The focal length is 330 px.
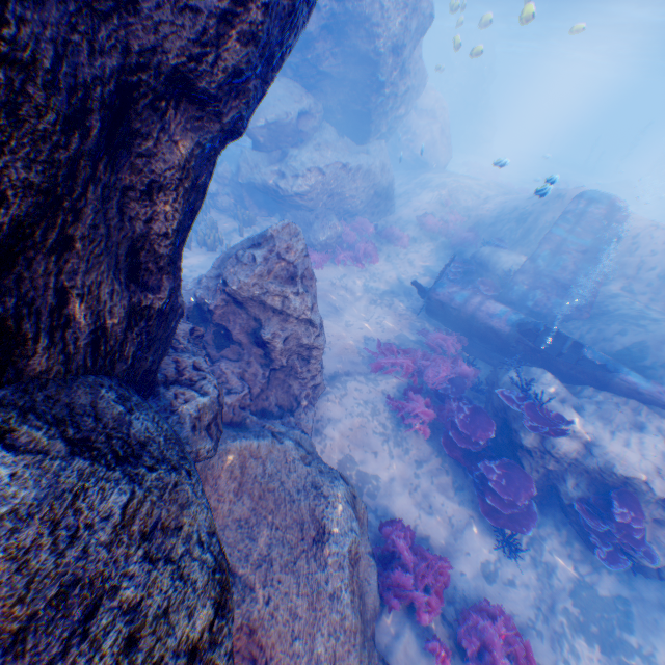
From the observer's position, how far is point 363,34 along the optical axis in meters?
12.2

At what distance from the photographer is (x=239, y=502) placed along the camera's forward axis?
4691mm

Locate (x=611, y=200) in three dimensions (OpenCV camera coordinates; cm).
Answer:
(994, -472, 1185)

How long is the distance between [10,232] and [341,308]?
10533 mm

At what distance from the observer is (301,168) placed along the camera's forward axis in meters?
13.1

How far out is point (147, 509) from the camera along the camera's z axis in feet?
6.39

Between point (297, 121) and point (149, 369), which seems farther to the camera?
point (297, 121)

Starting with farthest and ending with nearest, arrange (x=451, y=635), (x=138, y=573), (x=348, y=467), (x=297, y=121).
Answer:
(x=297, y=121), (x=348, y=467), (x=451, y=635), (x=138, y=573)

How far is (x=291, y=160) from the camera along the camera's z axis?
43.2ft

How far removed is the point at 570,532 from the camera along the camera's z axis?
24.6ft

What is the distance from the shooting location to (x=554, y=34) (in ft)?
119

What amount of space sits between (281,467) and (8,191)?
452 centimetres

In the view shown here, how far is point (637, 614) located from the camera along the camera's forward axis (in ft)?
21.5

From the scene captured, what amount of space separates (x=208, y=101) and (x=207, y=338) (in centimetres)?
466

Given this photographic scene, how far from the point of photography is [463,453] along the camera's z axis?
26.9 feet

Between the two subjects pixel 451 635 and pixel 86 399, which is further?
pixel 451 635

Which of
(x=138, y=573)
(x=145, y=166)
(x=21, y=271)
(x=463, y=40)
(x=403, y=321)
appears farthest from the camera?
(x=463, y=40)

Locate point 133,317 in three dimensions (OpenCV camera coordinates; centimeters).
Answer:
(-181, -14, 302)

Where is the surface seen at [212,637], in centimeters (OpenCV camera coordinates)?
(-69, 174, 190)

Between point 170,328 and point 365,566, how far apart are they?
4.82m

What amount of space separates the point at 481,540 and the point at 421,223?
1489 centimetres

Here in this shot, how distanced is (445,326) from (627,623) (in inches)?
325

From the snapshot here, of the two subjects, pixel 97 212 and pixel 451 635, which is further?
pixel 451 635
